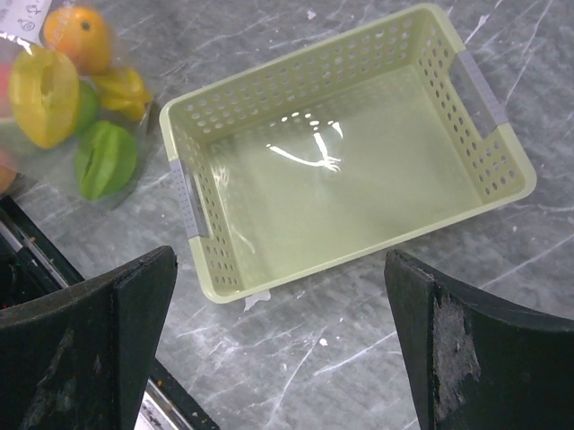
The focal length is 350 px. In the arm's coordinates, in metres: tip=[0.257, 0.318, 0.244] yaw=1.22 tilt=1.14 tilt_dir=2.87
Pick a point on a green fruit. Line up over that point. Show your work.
Green fruit: pixel (106, 156)
Spot straight below the gripper: (328, 283)
Error right in the picture ≈ -0.237 m
Error up in the picture ≈ 0.136 m
Picture right, in the arm's axes = (cos(yaw), sin(yaw)) = (cos(1.22), sin(1.22)) = (0.344, 0.939)
Picture up, in the arm's axes = (-sin(yaw), cos(yaw)) = (-0.939, 0.344)
Move = error right × picture right + error up × picture up = -0.237 × (0.344, 0.939) + 0.136 × (-0.939, 0.344) = (-0.209, -0.176) m
New position = tip + move = (0.257, 0.318) + (-0.209, -0.176) = (0.048, 0.142) m
Length of the move = √((-0.209)² + (-0.176)²) = 0.273 m
Lined up to begin with (within 0.02 m)? 0.273 ≥ 0.02, so no
